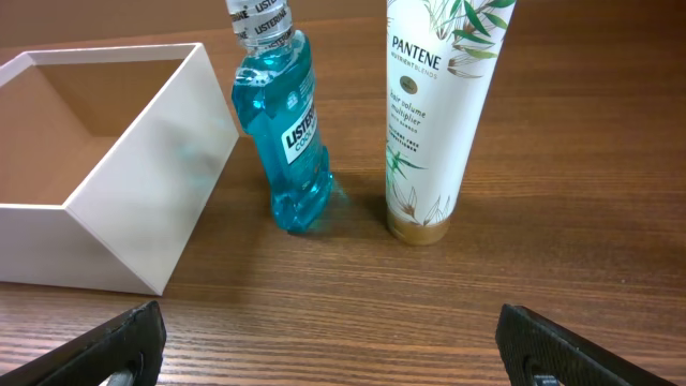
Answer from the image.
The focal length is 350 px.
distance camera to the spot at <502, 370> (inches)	8
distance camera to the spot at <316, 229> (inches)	11
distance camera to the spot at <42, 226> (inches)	8
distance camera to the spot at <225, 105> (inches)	14
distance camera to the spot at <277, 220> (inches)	11
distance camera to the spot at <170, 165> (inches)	10
